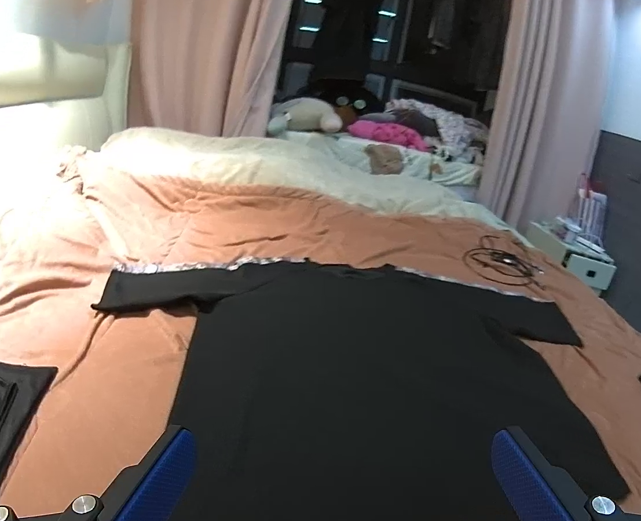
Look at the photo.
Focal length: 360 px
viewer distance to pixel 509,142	5.0 feet
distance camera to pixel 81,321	1.5 feet
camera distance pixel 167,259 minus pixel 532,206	-3.1 feet
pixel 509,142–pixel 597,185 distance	2.2 feet
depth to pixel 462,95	7.5 feet
